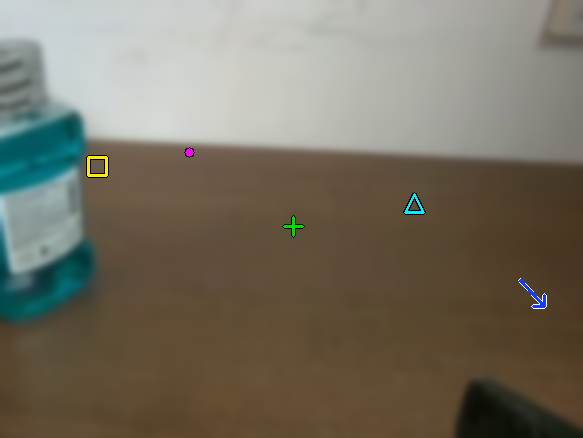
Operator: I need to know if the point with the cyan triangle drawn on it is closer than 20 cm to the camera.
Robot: No.
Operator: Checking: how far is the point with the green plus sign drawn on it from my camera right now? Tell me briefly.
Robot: Maybe 49 cm.
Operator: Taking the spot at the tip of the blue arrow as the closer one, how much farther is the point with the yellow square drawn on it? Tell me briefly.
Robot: Estimated 11 cm.
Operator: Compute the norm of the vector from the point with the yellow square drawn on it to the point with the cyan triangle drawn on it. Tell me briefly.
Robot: It's about 32 cm.
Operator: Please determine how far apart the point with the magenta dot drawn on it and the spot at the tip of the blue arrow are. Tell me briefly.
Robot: Just about 36 cm.
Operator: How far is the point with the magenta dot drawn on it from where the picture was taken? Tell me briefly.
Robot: 59 cm.
